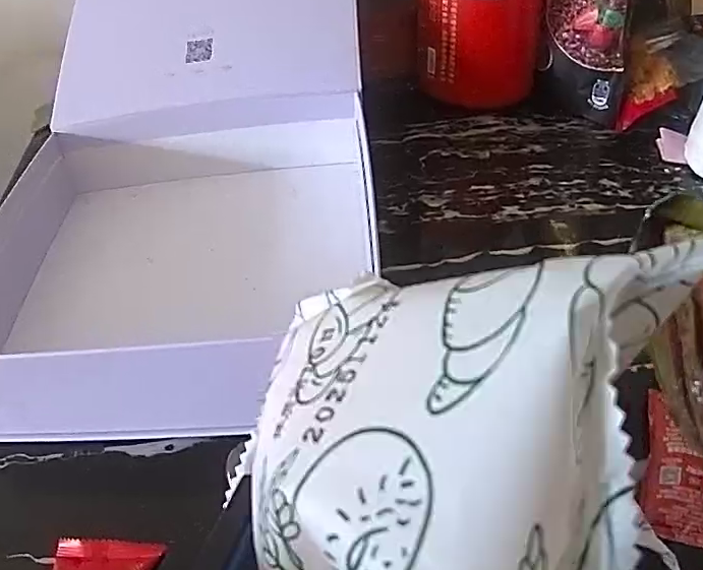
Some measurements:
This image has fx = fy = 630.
Measured from the camera, the point at (61, 85) is 0.412 m away.
The point at (61, 85) and the point at (85, 519) are 0.315 m apart.
Seen from the camera, of the point at (64, 390) and the point at (588, 192) the further one is the point at (588, 192).
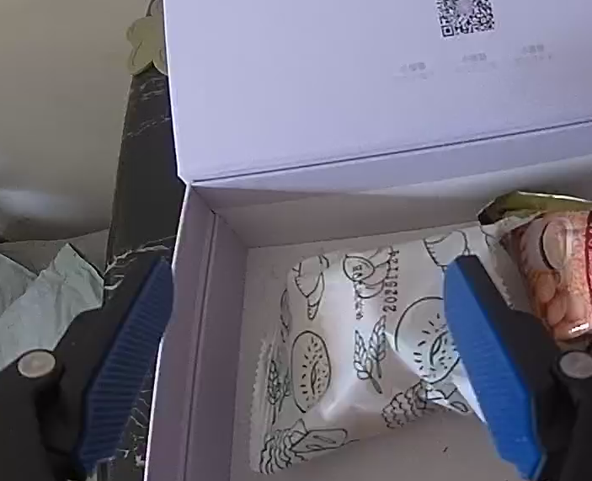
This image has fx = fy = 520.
Measured from the camera, the point at (216, 203) is 0.201 m away.
The point at (232, 0) and the point at (362, 323) are 0.123 m apart.
Seen from the camera, of the point at (534, 191) and the point at (378, 353) the further one is the point at (534, 191).
